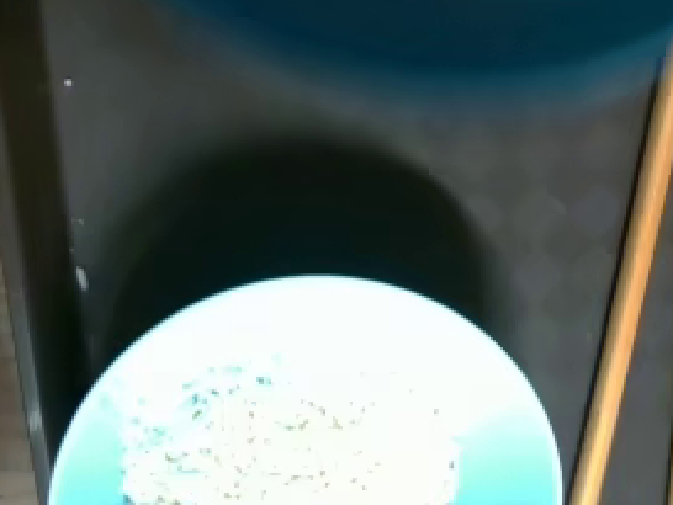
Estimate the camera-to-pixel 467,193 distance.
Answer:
0.222 meters
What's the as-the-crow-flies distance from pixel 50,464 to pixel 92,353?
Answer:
0.031 meters
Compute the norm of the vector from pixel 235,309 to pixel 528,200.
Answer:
0.088 meters
